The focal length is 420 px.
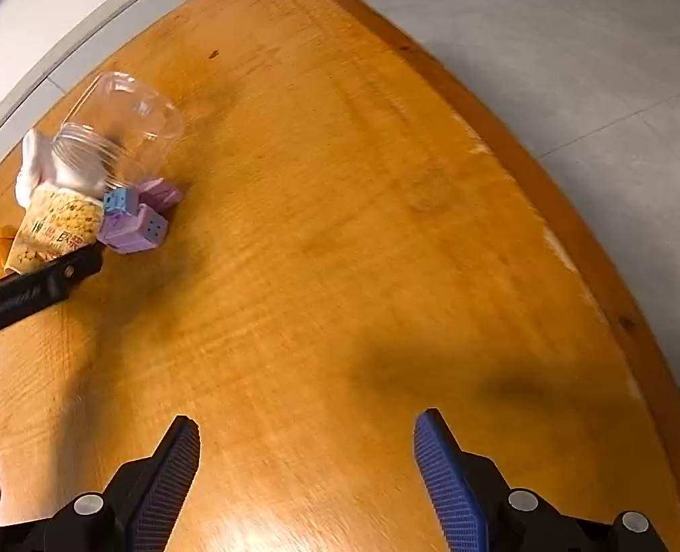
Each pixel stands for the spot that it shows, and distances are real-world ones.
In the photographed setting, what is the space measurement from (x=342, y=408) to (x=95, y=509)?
0.363ft

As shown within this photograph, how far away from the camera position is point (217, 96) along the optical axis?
0.279 metres

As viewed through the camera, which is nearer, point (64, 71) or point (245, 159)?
point (245, 159)

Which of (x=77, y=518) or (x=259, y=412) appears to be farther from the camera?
(x=259, y=412)

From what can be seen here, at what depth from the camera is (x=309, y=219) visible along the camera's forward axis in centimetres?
20.2

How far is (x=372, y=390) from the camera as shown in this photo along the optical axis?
0.159 metres

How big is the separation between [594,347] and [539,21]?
98.9cm

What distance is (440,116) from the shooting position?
203mm

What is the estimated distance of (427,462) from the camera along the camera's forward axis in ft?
0.332

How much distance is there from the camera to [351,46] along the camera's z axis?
0.254 meters

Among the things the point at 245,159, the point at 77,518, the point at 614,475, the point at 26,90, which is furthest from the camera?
the point at 26,90

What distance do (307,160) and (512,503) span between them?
193mm

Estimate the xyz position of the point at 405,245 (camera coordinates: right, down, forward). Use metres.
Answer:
(0.029, -0.013, 0.179)

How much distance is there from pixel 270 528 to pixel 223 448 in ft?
0.140

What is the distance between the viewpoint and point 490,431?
13.8cm

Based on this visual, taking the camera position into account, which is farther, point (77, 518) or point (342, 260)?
point (342, 260)

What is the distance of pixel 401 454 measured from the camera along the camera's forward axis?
0.145m

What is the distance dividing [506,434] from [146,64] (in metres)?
0.450

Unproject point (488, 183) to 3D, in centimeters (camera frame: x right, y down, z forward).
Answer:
(6.8, -4.3, 17.9)

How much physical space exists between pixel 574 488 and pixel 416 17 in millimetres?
1088

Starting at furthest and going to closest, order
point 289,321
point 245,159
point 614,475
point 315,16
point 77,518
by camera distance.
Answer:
point 315,16 → point 245,159 → point 289,321 → point 614,475 → point 77,518

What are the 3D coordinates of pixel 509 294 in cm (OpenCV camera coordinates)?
(6.8, 0.6, 15.6)

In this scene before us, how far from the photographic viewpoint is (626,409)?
0.122 meters
